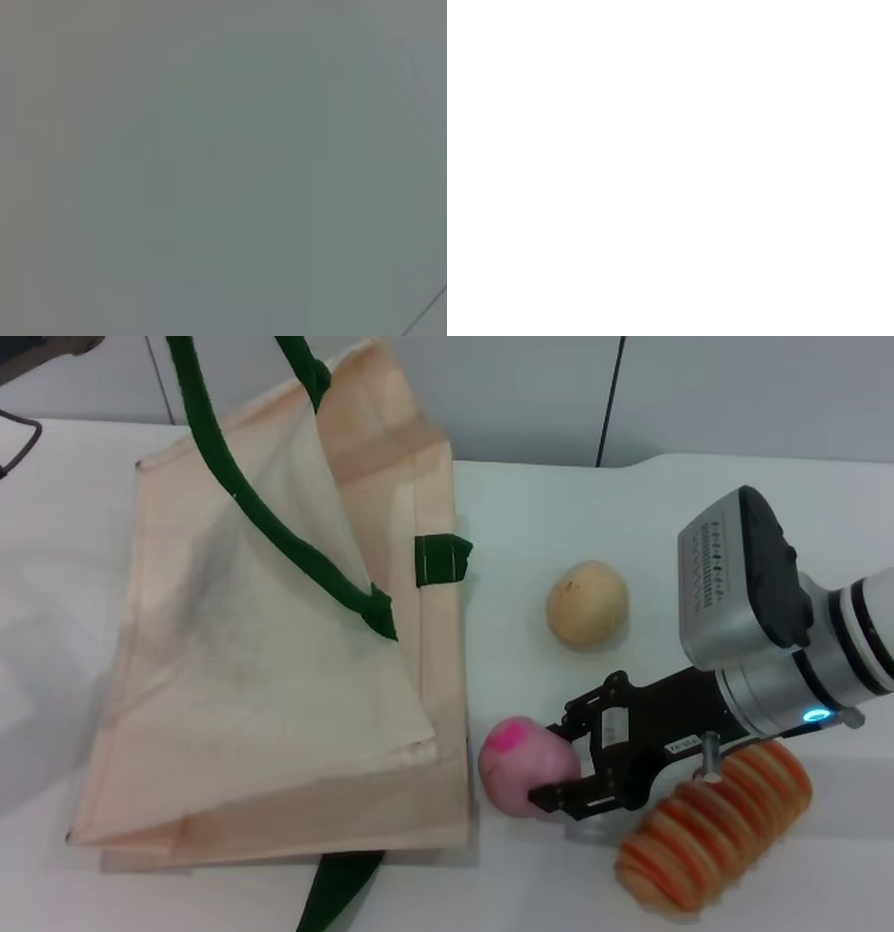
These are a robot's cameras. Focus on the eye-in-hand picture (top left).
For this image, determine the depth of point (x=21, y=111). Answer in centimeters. Looks like 35.5 centimeters.
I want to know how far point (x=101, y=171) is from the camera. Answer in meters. Maybe 0.377 meters.
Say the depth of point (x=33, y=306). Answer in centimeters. I'd estimate 37.6 centimeters.
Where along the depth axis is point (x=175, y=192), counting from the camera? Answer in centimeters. Estimated at 39.7 centimeters.
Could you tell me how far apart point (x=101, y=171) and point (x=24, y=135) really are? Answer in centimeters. 4.0 centimeters
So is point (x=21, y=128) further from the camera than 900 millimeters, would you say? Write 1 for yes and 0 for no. 0
